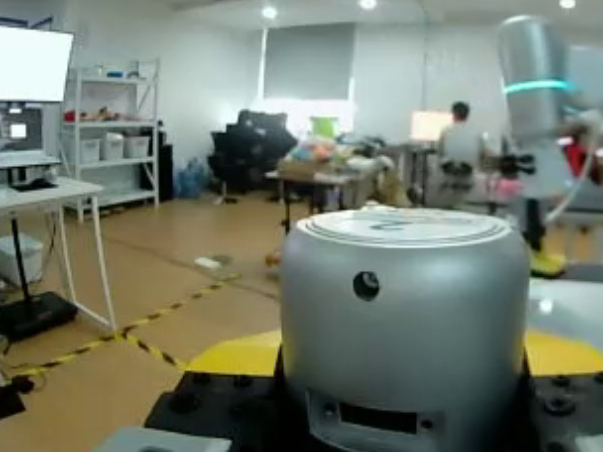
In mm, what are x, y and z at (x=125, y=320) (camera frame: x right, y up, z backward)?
(-991, -540, -2164)

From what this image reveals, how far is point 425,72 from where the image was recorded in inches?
187.95

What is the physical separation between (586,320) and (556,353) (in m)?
0.592

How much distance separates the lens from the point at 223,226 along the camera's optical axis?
4120 mm

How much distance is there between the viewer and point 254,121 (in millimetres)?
5837

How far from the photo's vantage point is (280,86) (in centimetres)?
566.3

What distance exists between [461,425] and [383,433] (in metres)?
0.015

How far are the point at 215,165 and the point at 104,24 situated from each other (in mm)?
2322

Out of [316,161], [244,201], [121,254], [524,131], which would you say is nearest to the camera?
[524,131]

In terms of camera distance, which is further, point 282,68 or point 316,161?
point 282,68

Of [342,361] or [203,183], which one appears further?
[203,183]

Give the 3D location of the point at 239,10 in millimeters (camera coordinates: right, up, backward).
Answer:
(-937, 2701, -4922)

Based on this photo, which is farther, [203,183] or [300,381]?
[203,183]

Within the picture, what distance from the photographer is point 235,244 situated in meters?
3.571

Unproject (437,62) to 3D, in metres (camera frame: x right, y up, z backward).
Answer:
(1.627, 2.007, -4.682)

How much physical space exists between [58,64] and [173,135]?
143.28 inches

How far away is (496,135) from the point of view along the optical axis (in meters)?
4.561

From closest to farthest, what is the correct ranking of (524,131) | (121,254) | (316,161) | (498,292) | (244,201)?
(498,292)
(524,131)
(316,161)
(121,254)
(244,201)

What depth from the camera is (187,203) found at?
5.151 m

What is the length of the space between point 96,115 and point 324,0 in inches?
116.41

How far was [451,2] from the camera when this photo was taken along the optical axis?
4007 mm

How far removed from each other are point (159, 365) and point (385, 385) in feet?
6.387

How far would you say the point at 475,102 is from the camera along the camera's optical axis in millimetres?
4590
